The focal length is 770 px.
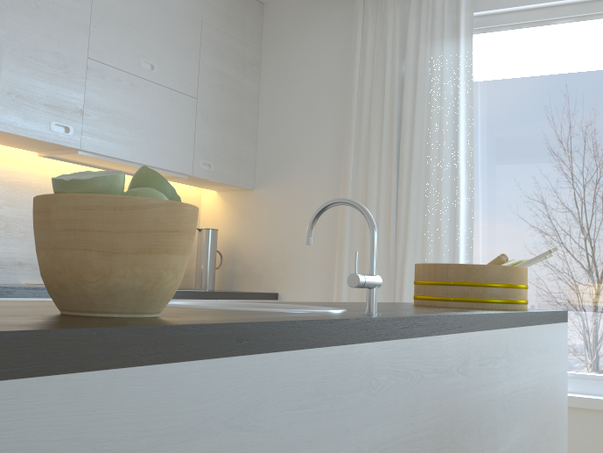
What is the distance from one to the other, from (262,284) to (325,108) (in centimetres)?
108

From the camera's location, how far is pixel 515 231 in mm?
3927

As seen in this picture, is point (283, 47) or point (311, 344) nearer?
point (311, 344)

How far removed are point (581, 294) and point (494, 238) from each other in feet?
1.65

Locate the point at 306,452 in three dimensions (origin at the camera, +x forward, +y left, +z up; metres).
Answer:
(1.08, -0.01, -0.31)

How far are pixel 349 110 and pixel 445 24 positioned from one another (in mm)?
691

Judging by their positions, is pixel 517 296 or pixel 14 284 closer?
pixel 517 296

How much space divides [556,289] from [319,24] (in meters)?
2.00

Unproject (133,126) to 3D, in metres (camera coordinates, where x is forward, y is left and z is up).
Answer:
(3.70, 0.80, 0.48)

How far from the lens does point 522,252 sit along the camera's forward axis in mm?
3896

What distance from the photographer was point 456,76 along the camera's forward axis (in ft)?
13.2

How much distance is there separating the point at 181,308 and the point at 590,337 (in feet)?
9.51

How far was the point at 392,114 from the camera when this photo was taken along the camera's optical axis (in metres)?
4.13

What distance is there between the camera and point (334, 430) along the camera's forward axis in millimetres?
1154

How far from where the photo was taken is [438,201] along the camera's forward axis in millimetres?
3949

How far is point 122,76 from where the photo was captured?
3630 mm

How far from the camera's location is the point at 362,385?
1.24 m

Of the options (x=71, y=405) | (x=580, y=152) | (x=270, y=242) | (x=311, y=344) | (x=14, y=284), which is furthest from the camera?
(x=270, y=242)

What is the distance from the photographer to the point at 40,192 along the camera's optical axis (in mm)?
3713

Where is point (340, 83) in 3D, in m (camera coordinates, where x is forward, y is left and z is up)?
(4.40, -0.22, 0.82)

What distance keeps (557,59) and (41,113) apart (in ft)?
8.22

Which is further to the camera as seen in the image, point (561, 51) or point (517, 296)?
point (561, 51)

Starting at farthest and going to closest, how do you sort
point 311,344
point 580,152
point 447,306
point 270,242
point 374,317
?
point 270,242 → point 580,152 → point 447,306 → point 374,317 → point 311,344
